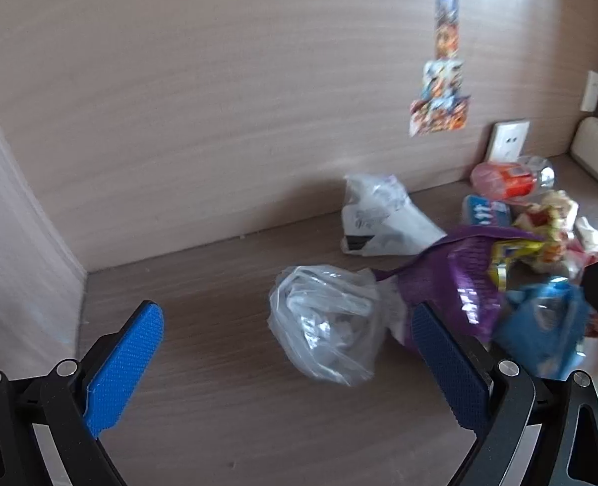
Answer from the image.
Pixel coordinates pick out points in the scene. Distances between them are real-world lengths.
| the spot at pixel (394, 46) to the spot at pixel (196, 100) dist | 170 mm |
| depth to the spot at pixel (35, 134) | 165 mm |
| foreground pick, the spot at pixel (394, 46) vs the spot at pixel (486, 97) | the spot at pixel (394, 46) |
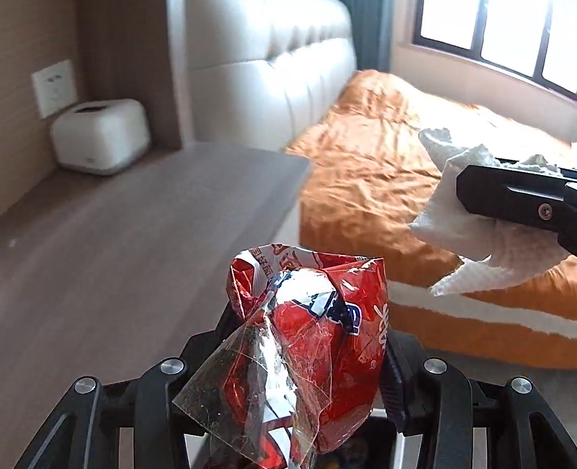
| the spot at pixel (391, 133) to the spot at pixel (503, 110) dist | 1511 mm |
| depth to the spot at pixel (503, 110) | 1810 mm |
| foreground pick, the spot at pixel (48, 211) vs the spot at pixel (391, 133) | the spot at pixel (48, 211) |
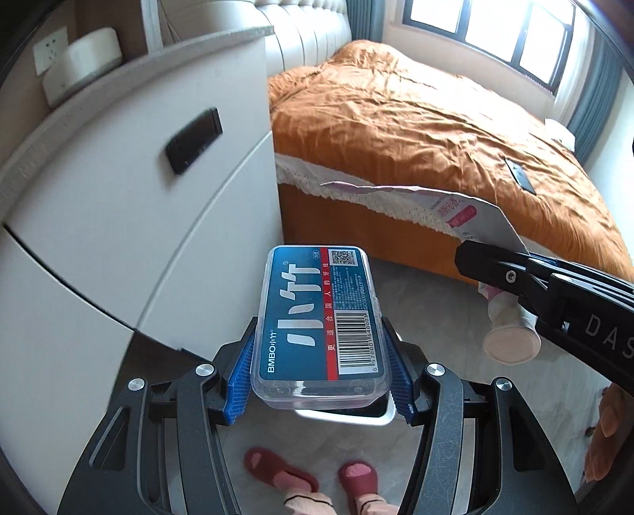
| the spot at pixel (456, 96) to the spot at pixel (178, 239) dist | 1332 mm |
| depth to the spot at pixel (298, 311) | 102 mm |
| foreground pick, the spot at pixel (178, 239) vs the spot at pixel (456, 96) | the spot at pixel (178, 239) |
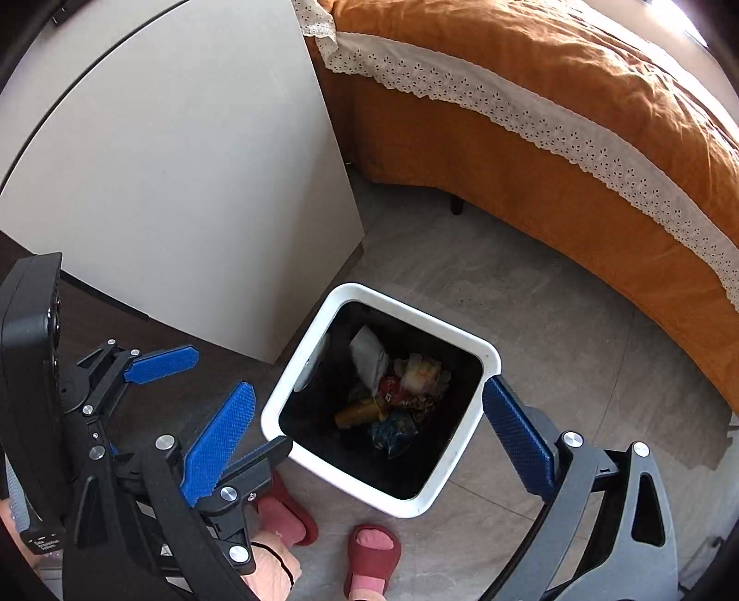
| the spot at pixel (439, 156) to the spot at pixel (578, 125) dist | 264 mm |
| depth to the spot at pixel (290, 470) | 531 mm |
| foreground pick, the spot at pixel (464, 417) vs the spot at pixel (439, 156) | the spot at pixel (464, 417) |
